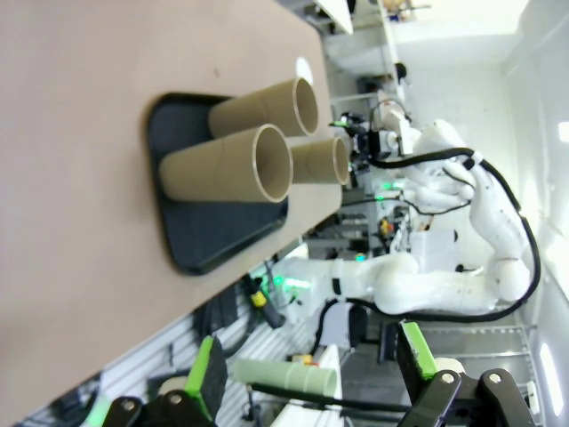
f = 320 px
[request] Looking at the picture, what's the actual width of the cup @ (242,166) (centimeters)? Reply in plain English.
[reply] About 7.1 cm.
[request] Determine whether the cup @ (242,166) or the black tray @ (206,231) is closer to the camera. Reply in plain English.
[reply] The cup.
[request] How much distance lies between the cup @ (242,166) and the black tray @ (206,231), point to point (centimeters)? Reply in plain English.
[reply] Estimated: 19.3 cm.
